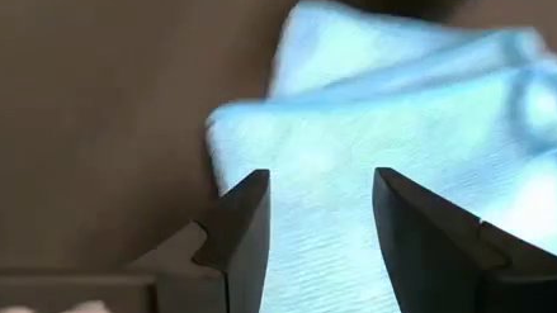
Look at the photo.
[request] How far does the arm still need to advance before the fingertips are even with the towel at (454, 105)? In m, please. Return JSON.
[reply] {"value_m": 0.105}
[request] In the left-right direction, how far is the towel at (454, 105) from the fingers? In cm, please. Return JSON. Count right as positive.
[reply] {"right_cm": 7.9}
